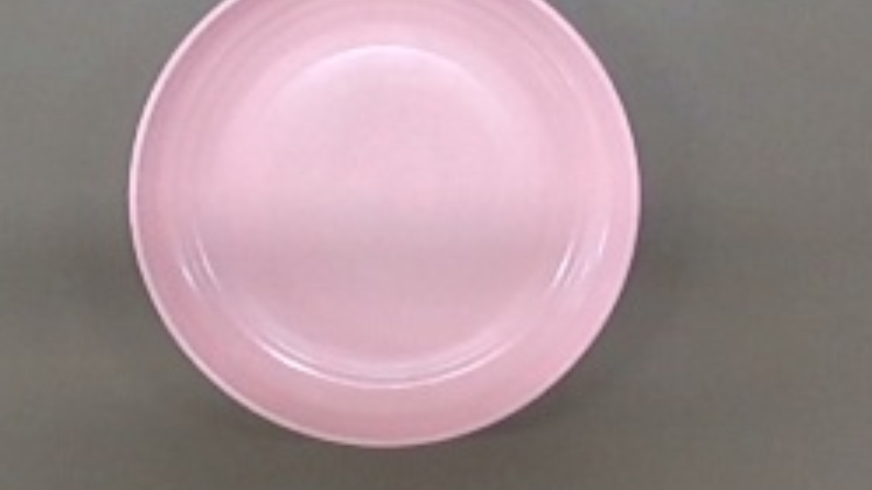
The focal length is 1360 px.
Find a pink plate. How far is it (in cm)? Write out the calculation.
Pixel: (386, 194)
Edge pixels: (205, 18), (562, 374)
Apparent size = √((562 - 205)² + (374 - 18)²) = 504 px
True size ≈ 19.8 cm
Depth = focal length · true size / apparent size = 1360 · 19.8 / 504 = 53.4 cm
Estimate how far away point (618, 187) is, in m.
0.54
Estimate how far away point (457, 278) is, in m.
0.56
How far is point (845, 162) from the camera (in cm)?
55.7
